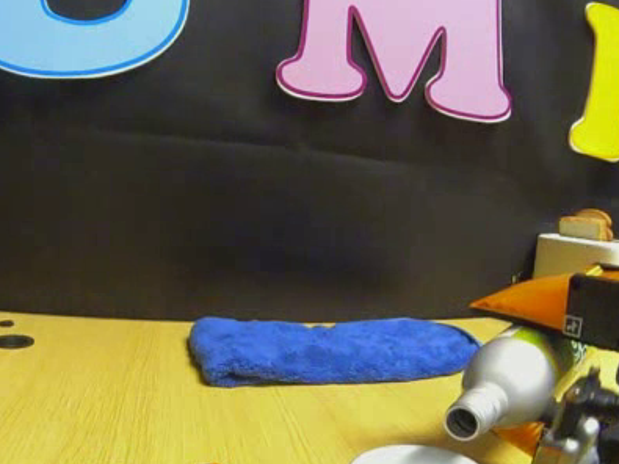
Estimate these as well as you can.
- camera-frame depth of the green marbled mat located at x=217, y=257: Green marbled mat not visible.
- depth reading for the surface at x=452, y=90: 668 millimetres.
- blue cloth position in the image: x=333, y=351
